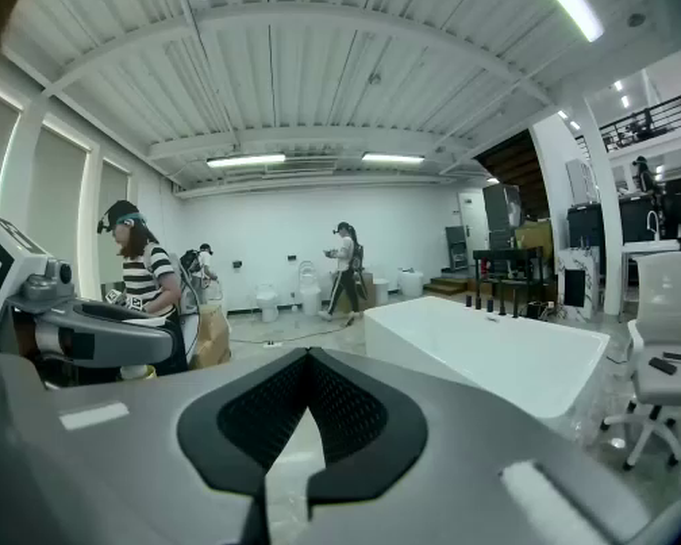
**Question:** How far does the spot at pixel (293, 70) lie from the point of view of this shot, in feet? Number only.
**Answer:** 4.6

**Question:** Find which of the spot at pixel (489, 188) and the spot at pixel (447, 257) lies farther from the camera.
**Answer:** spot at pixel (447, 257)

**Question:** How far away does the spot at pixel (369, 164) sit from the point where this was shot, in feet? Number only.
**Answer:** 13.3

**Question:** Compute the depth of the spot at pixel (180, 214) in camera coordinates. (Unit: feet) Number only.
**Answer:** 10.5

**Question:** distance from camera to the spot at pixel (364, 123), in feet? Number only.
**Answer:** 8.3

